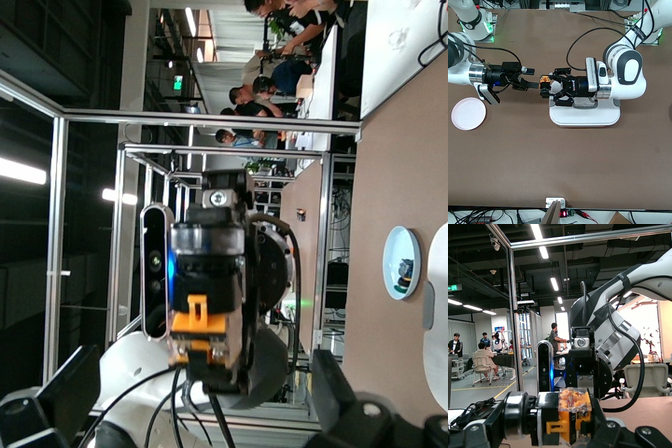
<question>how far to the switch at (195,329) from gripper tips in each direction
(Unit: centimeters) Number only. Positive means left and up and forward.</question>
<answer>(0.6, 1.3, 0.1)</answer>
